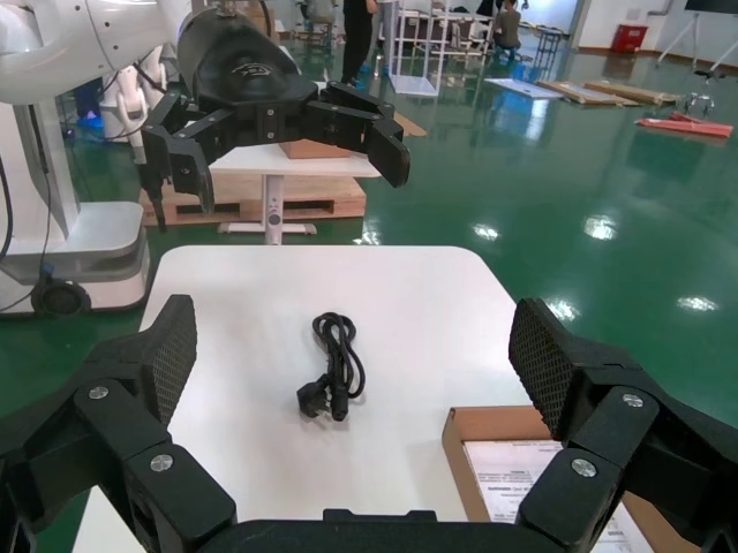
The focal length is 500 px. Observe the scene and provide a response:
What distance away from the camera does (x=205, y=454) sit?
497 millimetres

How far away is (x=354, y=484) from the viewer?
0.480m

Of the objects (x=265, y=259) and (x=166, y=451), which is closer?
(x=166, y=451)

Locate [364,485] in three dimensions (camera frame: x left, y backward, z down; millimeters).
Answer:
(5, -480, 200)

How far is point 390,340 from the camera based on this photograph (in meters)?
0.662

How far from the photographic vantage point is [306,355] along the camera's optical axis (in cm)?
62.9

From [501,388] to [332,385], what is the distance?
19.6 cm

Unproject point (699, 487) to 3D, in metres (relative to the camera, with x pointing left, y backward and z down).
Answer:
(-0.059, -0.095, 0.038)

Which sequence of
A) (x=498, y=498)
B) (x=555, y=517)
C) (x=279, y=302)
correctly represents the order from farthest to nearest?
(x=279, y=302) → (x=498, y=498) → (x=555, y=517)

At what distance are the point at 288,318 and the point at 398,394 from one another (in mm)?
197

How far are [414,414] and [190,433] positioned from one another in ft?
0.796

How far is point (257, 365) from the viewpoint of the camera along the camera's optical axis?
609mm

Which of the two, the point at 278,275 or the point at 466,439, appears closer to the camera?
the point at 466,439

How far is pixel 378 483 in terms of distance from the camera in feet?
1.582

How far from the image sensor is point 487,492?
482mm

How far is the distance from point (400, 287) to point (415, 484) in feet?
1.085

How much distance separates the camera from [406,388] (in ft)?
1.935
